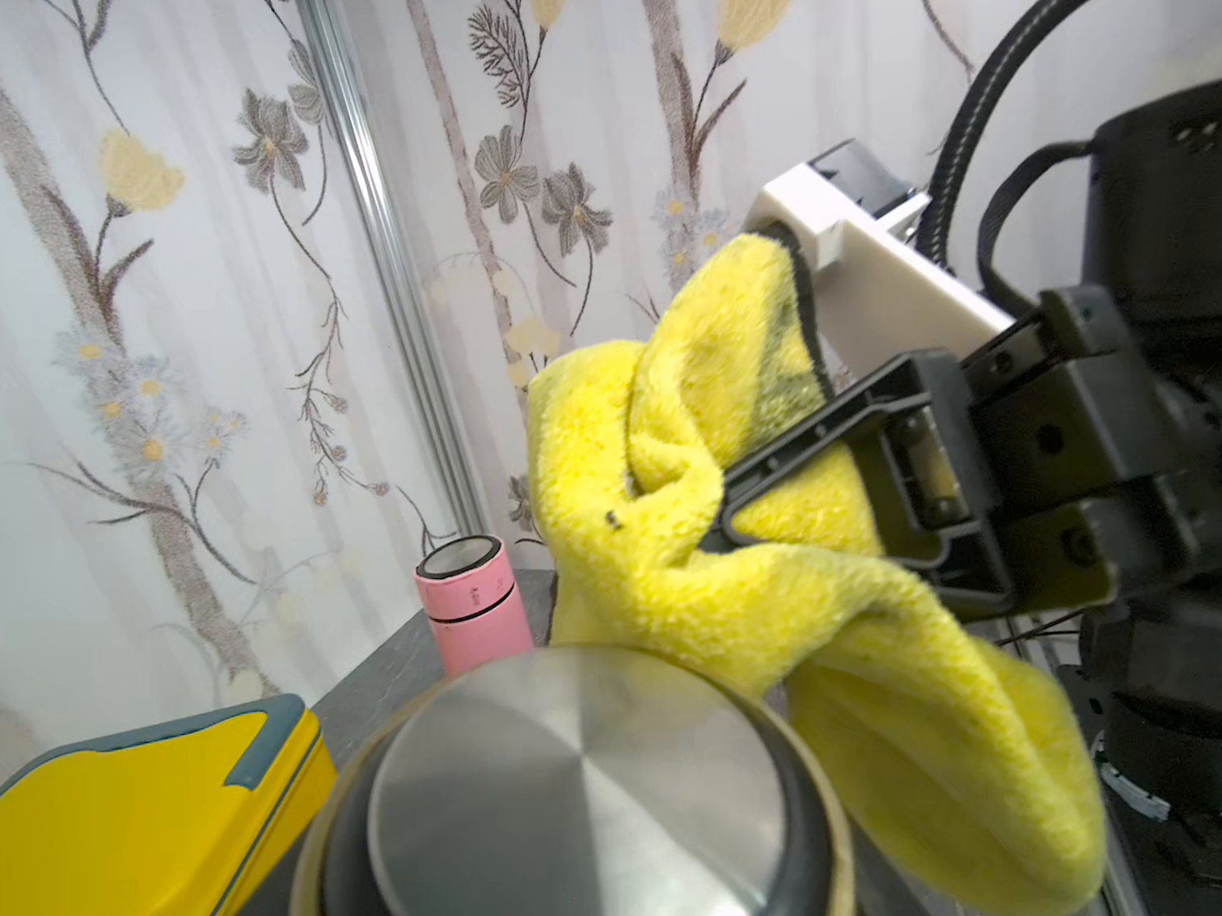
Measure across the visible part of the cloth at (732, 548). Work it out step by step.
Physical size ≈ 15.4 cm
Edges: (604, 344), (949, 892)
Size in the image = √((949 − 604)² + (892 − 344)²) = 648 px
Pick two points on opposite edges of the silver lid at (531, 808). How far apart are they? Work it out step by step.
Physical size ≈ 5.2 cm
Edges: (369, 808), (784, 808)
Size in the image = 784 − 369 = 415 px
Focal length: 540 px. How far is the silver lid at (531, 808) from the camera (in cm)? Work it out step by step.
Depth = focal length × physical size ÷ size in the image = 540 × 5.2 ÷ 415 = 6.8 cm
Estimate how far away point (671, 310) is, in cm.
13.8
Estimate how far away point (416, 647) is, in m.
0.70
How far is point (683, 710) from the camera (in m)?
0.08
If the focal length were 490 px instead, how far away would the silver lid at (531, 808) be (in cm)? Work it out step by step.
Depth = focal length × physical size ÷ size in the image = 490 × 5.2 ÷ 415 = 6.1 cm
